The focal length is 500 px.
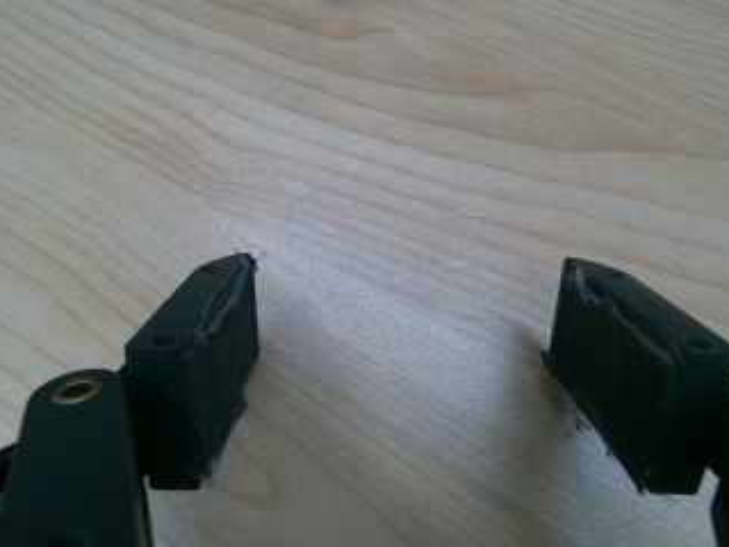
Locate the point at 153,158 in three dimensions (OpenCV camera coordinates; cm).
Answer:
(-5.6, -3.1, 13.2)

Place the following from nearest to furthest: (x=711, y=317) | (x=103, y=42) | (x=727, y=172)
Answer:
(x=711, y=317), (x=727, y=172), (x=103, y=42)

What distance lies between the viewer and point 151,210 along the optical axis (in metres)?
0.123

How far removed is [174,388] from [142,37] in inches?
5.34

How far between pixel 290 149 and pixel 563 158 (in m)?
0.075

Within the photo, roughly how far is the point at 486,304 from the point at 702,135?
8.8 centimetres

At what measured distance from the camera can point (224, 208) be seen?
0.124 metres

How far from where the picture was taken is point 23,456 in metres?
0.052

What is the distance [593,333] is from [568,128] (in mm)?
82

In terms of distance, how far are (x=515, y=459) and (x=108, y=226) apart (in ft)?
0.350

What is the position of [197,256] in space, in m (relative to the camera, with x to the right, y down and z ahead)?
(-0.040, -0.004, 0.117)

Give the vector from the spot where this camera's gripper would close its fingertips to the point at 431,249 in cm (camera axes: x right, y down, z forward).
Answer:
(0.7, -1.2, 0.7)

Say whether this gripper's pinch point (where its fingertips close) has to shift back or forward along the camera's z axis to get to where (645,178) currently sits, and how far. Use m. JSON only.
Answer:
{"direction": "forward", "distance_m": 0.020}

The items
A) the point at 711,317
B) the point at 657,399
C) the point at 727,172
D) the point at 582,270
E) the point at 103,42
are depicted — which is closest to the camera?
the point at 657,399

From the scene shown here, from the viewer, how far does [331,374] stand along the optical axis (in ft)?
0.341

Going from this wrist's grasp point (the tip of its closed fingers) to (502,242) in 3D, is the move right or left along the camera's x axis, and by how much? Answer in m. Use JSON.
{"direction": "right", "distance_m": 0.025}

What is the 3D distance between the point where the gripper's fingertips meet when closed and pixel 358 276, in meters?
0.012

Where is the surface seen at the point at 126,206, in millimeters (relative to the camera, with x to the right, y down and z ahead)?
(-60, -17, 124)

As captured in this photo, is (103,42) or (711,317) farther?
(103,42)

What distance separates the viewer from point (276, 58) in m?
0.152

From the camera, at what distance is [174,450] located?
6.7cm

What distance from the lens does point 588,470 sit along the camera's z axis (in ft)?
0.315

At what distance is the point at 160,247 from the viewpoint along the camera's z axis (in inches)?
4.65

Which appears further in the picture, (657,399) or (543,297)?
(543,297)

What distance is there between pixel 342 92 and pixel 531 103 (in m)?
0.056

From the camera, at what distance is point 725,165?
0.135 metres
